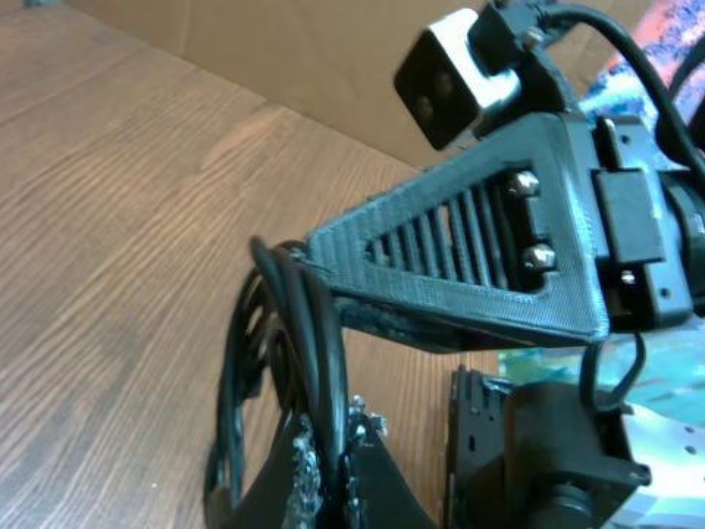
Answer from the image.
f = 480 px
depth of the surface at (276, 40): 732 mm
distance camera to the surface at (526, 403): 323 mm
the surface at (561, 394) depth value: 323 mm
